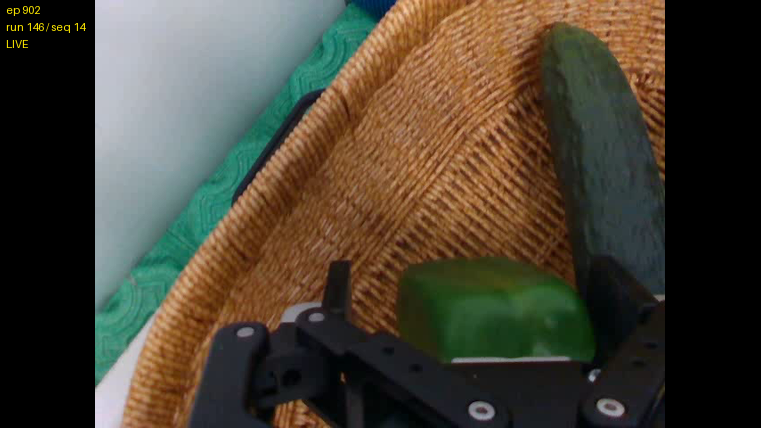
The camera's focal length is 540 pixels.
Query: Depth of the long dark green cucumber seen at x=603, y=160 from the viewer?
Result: Approx. 0.212 m.
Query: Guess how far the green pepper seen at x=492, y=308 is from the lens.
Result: Approx. 0.164 m.
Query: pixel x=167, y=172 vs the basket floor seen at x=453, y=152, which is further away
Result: Pixel x=167, y=172.
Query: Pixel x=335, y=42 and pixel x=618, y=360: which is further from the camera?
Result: Pixel x=335, y=42.
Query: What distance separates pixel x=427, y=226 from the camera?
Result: Approx. 0.259 m.
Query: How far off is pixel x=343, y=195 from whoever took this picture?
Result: Approx. 0.239 m.
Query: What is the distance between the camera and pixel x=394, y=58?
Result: Approx. 0.214 m.
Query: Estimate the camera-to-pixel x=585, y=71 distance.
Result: Approx. 0.231 m.
